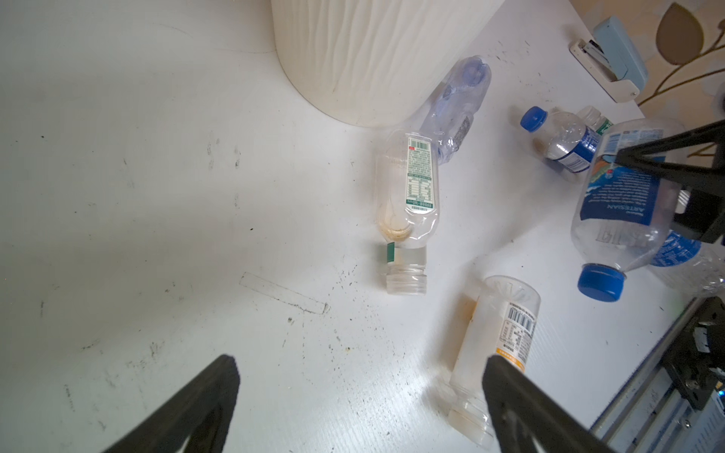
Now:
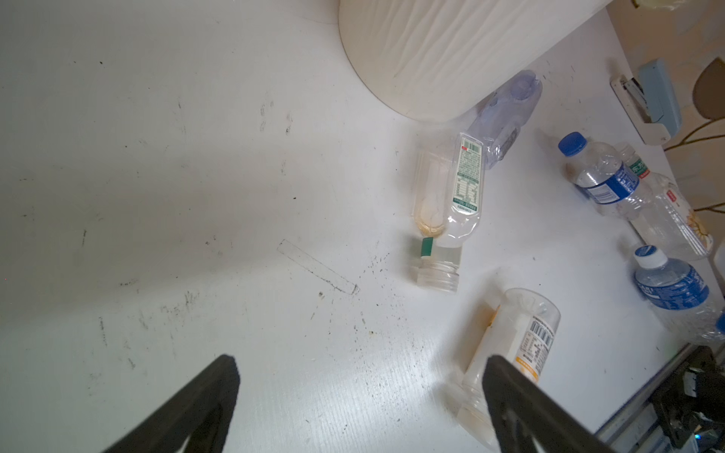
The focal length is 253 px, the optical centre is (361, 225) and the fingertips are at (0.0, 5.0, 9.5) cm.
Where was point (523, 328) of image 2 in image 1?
[502, 317]
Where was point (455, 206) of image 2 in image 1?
[409, 207]
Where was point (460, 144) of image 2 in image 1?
[407, 144]
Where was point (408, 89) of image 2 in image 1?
[350, 101]
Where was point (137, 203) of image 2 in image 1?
[91, 265]
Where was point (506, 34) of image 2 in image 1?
[422, 31]
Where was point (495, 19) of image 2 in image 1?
[406, 19]
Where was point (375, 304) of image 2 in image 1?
[349, 318]
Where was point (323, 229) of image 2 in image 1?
[284, 254]
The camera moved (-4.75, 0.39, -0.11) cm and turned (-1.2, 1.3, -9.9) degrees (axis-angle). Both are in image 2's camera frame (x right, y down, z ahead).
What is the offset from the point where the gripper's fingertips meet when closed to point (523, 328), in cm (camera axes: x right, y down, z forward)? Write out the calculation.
Same point in image 1: (502, 317)
Lens distortion: small
With the camera's turn undone = (502, 317) rotated by (1.2, -1.3, 9.9) degrees = (476, 332)
Shift in x = 476 − 523 = -47 px
Pixels from centre = 476 − 361 = 115 px
Depth = (focal length × move right − pixels from centre × move ahead) ÷ shift = (253 × (-4.75) − 115 × (-0.11)) ÷ (-47) = (-1201.75 − (-12.65)) ÷ (-47) = -1189.1 ÷ (-47) = 25.3 cm
Right of the camera ≈ 16.2 cm
Down from the camera ≈ 9.7 cm
Offset = (right, down, depth) − fingertips = (16.2, 9.7, 25.3) − (0.0, 5.0, 9.5) = (16.2, 4.7, 15.8) cm
Between the fingers? no
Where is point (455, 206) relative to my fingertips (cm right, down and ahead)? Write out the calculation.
Same point in image 1: (409, 207)
Lens distortion: small
With the camera's turn undone = (409, 207) rotated by (1.2, -1.3, 9.9) degrees = (406, 210)
Shift in x = 406 − 455 = -49 px
Pixels from centre = 406 − 361 = 45 px
Depth = (focal length × move right − pixels from centre × move ahead) ÷ shift = (253 × (-4.75) − 45 × (-0.11)) ÷ (-49) = (-1201.75 − (-4.95)) ÷ (-49) = -1196.8 ÷ (-49) = 24.4 cm
Right of the camera = (x − centre x) × depth ÷ focal length = (455 − 361) × 24.4 ÷ 253 = 9.1 cm
Down from the camera = (y − centre y) × depth ÷ focal length = (206 − 225) × 24.4 ÷ 253 = -1.8 cm
Offset = (right, down, depth) − fingertips = (9.1, -1.8, 24.4) − (0.0, 5.0, 9.5) = (9.1, -6.8, 14.9) cm
Between the fingers? no
